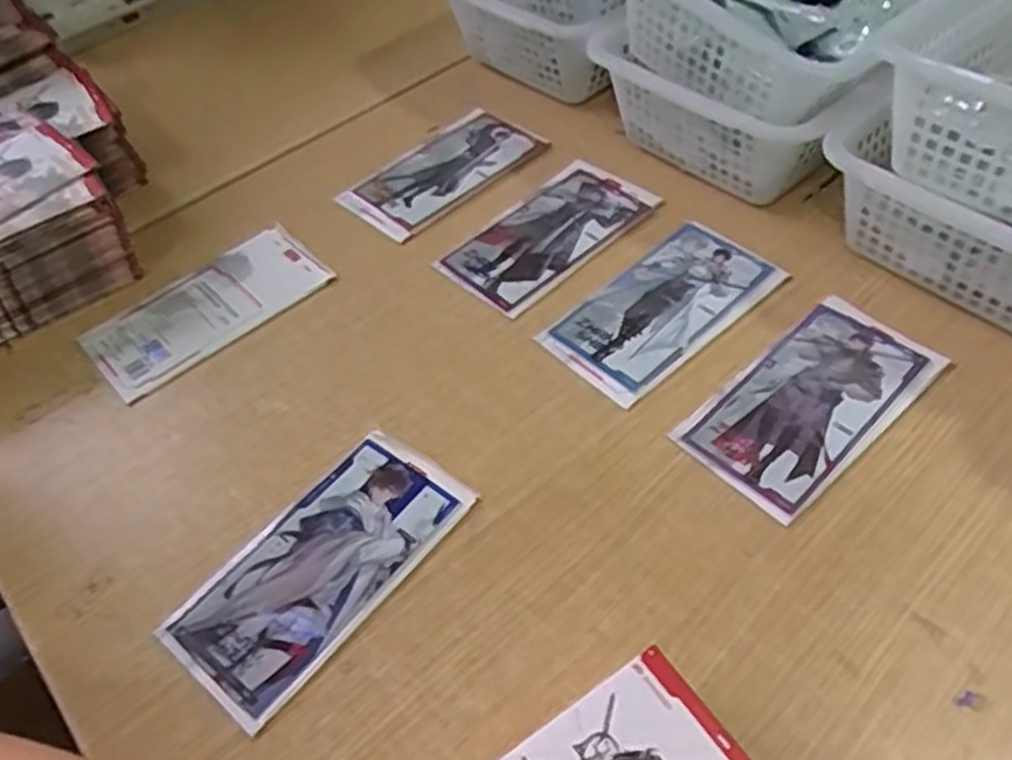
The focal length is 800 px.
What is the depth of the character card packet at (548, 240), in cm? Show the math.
Edges: (470, 293), (620, 177)
Physical size ≈ 13.9 cm
Size in the image = √((620 − 470)² + (293 − 177)²) = 190 px
Distance from the camera = focal length × physical size ÷ size in the image = 800 × 13.9 ÷ 190 = 58.5 cm
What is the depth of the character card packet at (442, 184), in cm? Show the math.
Edges: (335, 201), (548, 142)
Physical size ≈ 17.8 cm
Size in the image = √((548 − 335)² + (201 − 142)²) = 221 px
Distance from the camera = focal length × physical size ÷ size in the image = 800 × 17.8 ÷ 221 = 64.4 cm
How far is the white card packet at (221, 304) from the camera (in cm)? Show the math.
Edges: (100, 374), (308, 249)
Physical size ≈ 17.0 cm
Size in the image = √((308 − 100)² + (374 − 249)²) = 243 px
Distance from the camera = focal length × physical size ÷ size in the image = 800 × 17.0 ÷ 243 = 56.0 cm
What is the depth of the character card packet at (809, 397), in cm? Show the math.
Edges: (727, 483), (884, 325)
Physical size ≈ 13.3 cm
Size in the image = √((884 − 727)² + (483 − 325)²) = 223 px
Distance from the camera = focal length × physical size ÷ size in the image = 800 × 13.3 ÷ 223 = 47.7 cm
